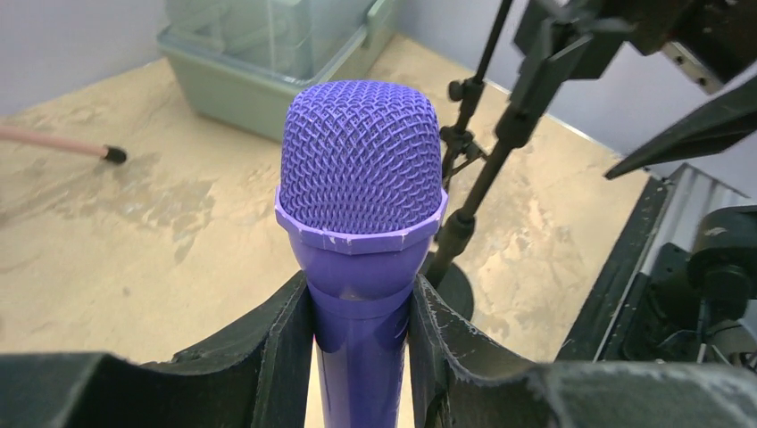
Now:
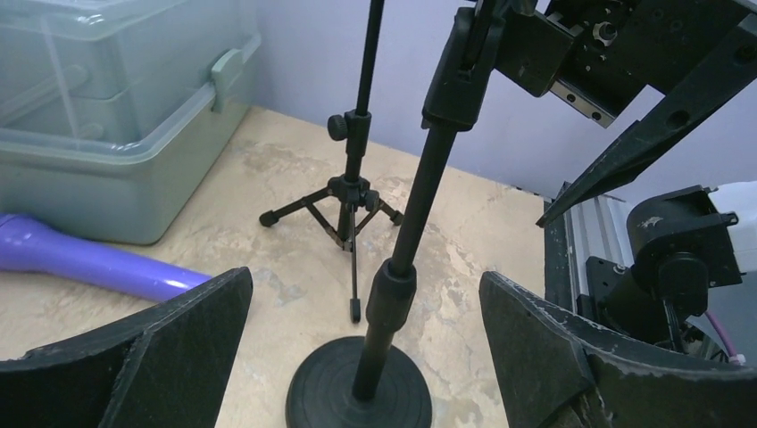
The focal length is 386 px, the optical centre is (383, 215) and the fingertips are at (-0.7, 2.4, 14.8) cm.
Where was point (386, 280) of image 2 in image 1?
[454, 222]
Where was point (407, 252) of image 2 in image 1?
[472, 206]
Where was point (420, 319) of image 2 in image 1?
[486, 253]
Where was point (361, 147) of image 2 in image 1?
[471, 109]
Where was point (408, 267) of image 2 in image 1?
[470, 217]
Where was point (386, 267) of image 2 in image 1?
[455, 214]
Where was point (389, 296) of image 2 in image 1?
[453, 233]
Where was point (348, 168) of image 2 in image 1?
[458, 122]
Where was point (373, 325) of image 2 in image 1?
[440, 249]
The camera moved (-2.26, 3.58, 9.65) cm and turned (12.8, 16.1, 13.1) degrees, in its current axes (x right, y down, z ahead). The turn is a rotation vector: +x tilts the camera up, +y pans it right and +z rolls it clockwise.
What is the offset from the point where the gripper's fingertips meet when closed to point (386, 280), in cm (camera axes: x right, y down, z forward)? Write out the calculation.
Same point in image 1: (454, 222)
Lens distortion: small
With the camera's turn undone = (454, 222) rotated by (-12.8, -16.1, -13.1) degrees = (355, 305)
Disparity in x = 355 - 386 = -31 px
Pixels from centre = 355 - 383 = -28 px
Depth = (focal length × move right - pixels from centre × move ahead) / disparity = (386 × (-2.26) - (-28) × 9.65) / (-31) = (-872.36 - (-270.2)) / (-31) = -602.16 / (-31) = 19.4 cm
Right of the camera = (x - centre x) × depth / focal length = (386 - 383) × 19.4 / 386 = 0.2 cm
Down from the camera = (y - centre y) × depth / focal length = (280 - 215) × 19.4 / 386 = 3.3 cm
Offset = (right, down, depth) - fingertips = (0.2, 3.3, 19.4) - (-0.7, 2.4, 14.8) = (0.9, 0.9, 4.6) cm
Between the fingers? no
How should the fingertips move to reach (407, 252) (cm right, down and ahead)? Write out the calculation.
Same point in image 1: (472, 206)
Lens distortion: small
With the camera's turn undone = (472, 206) rotated by (-12.8, -16.1, -13.1) degrees = (369, 285)
Disparity in x = 369 - 407 = -38 px
Pixels from centre = 369 - 383 = -14 px
Depth = (focal length × move right - pixels from centre × move ahead) / disparity = (386 × (-2.26) - (-14) × 9.65) / (-38) = (-872.36 - (-135.1)) / (-38) = -737.26 / (-38) = 19.4 cm
Right of the camera = (x - centre x) × depth / focal length = (407 - 383) × 19.4 / 386 = 1.2 cm
Down from the camera = (y - centre y) × depth / focal length = (252 - 215) × 19.4 / 386 = 1.9 cm
Offset = (right, down, depth) - fingertips = (1.2, 1.9, 19.4) - (-0.7, 2.4, 14.8) = (1.9, -0.5, 4.6) cm
Between the fingers? no
